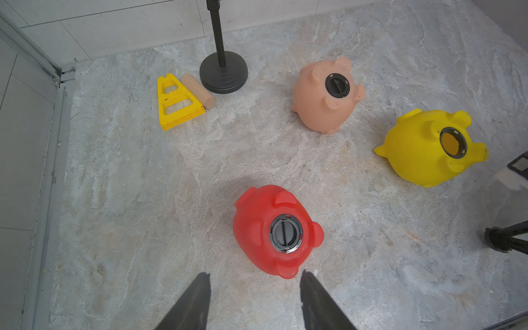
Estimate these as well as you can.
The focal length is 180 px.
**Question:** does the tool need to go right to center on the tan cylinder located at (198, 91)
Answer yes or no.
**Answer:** No.

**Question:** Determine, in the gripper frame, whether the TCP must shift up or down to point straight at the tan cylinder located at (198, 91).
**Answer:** It's up.

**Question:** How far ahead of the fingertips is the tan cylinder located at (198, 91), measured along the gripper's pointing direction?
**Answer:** 36.0 centimeters along the approach axis.

